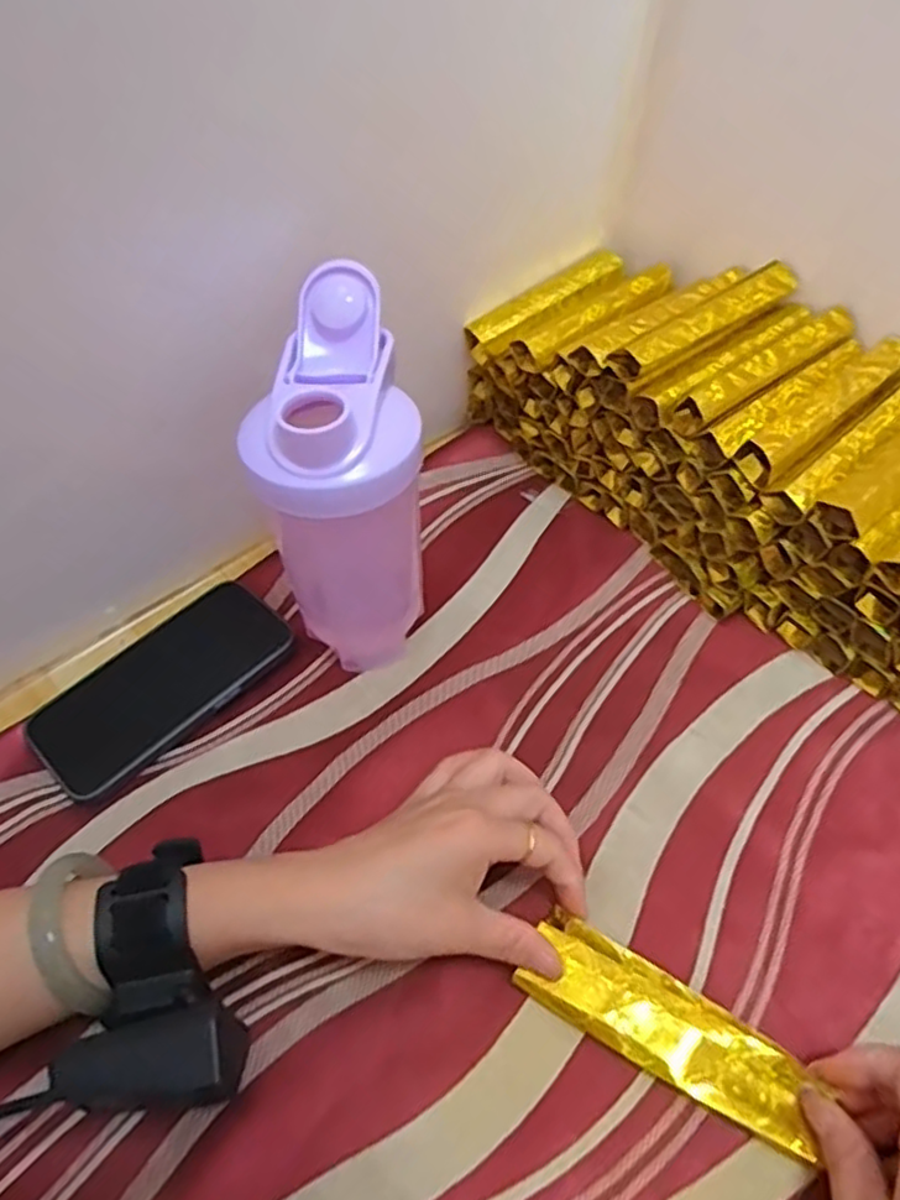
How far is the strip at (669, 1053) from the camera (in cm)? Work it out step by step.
Edges: (519, 969), (820, 1162)
Actual size ≈ 15.1 cm
Size in pixels = √((820 − 519)² + (1162 − 969)²) = 358 px
Focal length ≈ 770 px
Distance = focal length × actual size ÷ size in pixels = 770 × 15.1 ÷ 358 = 32.5 cm
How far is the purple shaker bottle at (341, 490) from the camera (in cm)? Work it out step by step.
Edges: (305, 279), (414, 625)
Actual size ≈ 19.6 cm
Size in pixels = √((414 − 305)² + (625 − 279)²) = 363 px
Distance = focal length × actual size ÷ size in pixels = 770 × 19.6 ÷ 363 = 41.6 cm
